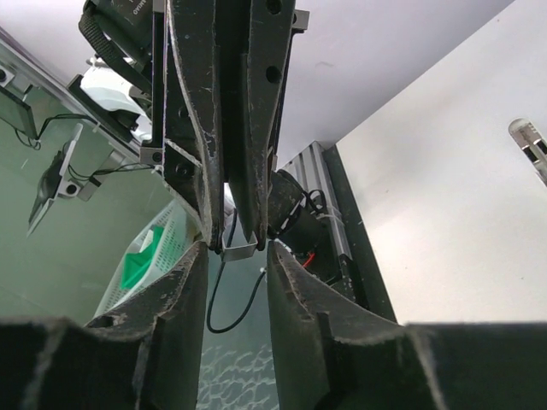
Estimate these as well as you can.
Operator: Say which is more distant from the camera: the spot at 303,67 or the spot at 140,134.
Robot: Between the spot at 303,67 and the spot at 140,134, the greater distance from the camera belongs to the spot at 303,67.
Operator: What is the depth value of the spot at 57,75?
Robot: The range from the camera to the spot at 57,75 is 71.9 centimeters.
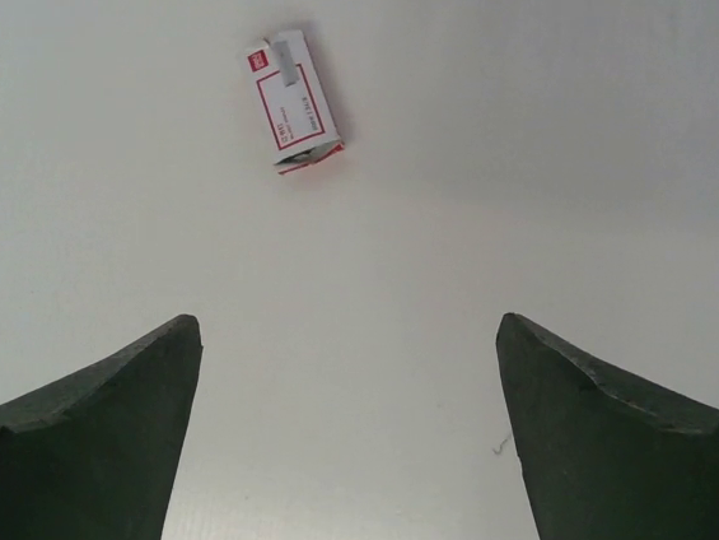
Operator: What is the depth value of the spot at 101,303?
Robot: The range from the camera to the spot at 101,303 is 31.5 centimeters.
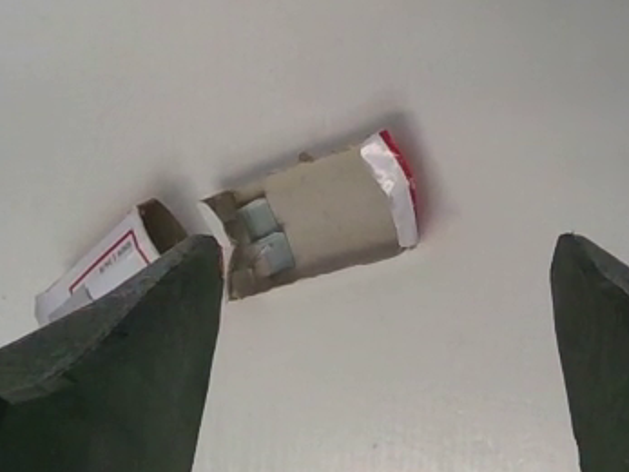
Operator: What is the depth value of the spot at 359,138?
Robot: The range from the camera to the spot at 359,138 is 24.8 centimeters.
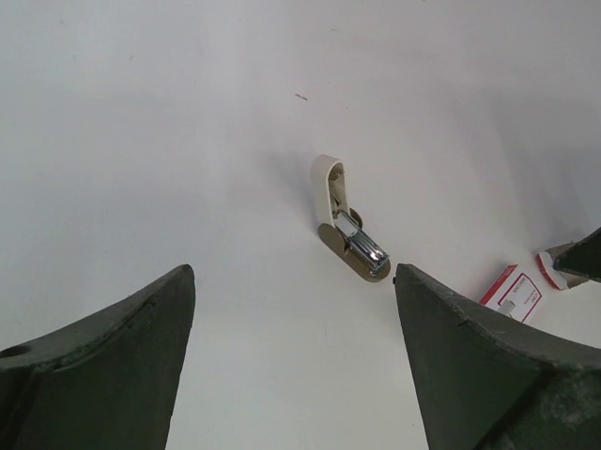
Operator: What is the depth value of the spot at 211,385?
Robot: The range from the camera to the spot at 211,385 is 26.4 centimeters.
